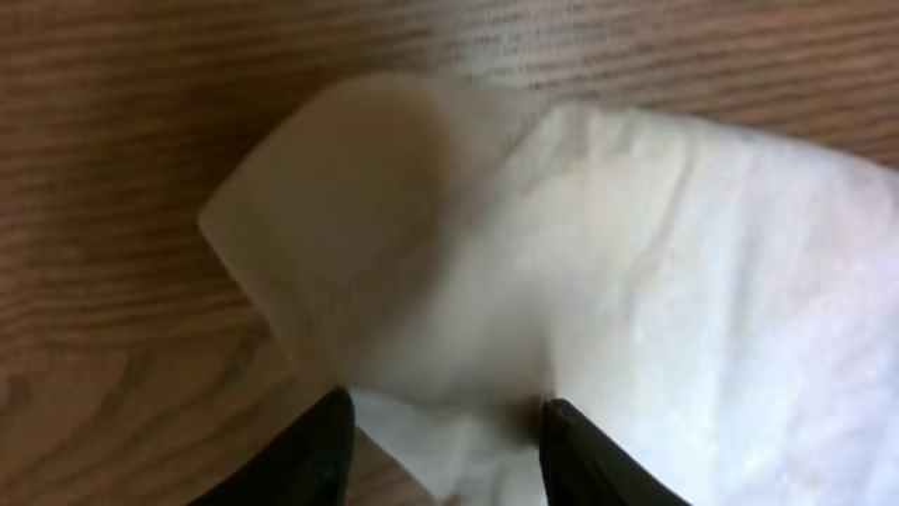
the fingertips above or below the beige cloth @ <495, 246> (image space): below
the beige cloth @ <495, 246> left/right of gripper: right
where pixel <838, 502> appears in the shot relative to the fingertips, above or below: below
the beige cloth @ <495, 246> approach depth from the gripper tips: 2.7 cm
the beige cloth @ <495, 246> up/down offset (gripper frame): up by 2.6 cm
